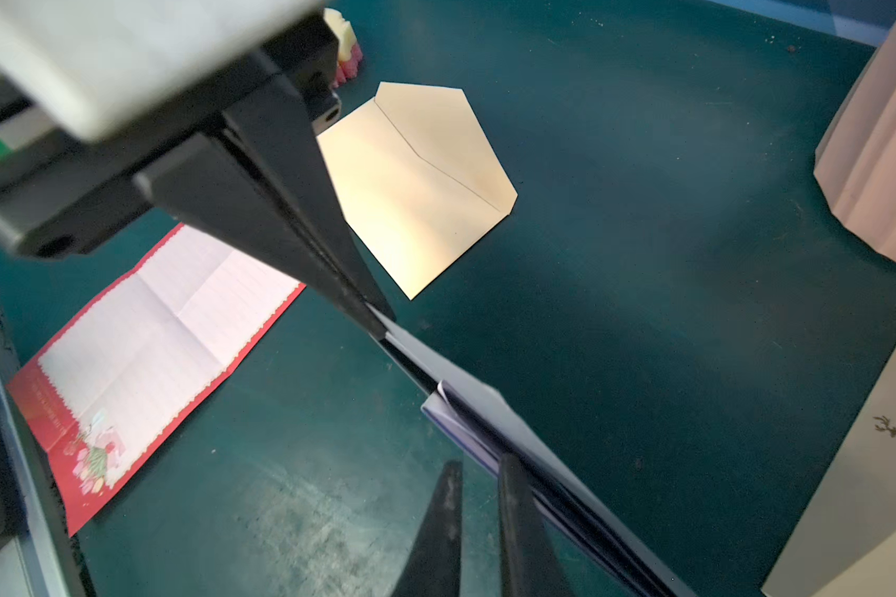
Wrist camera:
Prompt: After a vertical flip (top swapped with bottom), which half of the image would the part of the paper near (164, 333) be in, right or left?
[1] right
[2] left
Response: 2

Prompt: After a quarter turn to the left, which edge would the paper near (164, 333) be closer to, the bottom or top?
[1] bottom
[2] top
Response: 1

